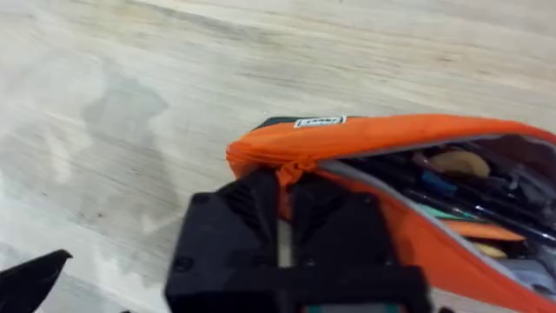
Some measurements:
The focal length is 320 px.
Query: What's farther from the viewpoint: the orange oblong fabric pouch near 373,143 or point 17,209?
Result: point 17,209
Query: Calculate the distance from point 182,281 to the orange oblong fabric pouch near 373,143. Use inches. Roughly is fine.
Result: 5 inches
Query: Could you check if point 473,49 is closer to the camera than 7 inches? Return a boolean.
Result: false
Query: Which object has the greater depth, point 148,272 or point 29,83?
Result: point 29,83
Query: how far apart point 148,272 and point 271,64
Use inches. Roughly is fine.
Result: 9 inches
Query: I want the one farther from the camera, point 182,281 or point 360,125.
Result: point 360,125
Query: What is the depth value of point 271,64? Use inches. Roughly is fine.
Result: 11 inches
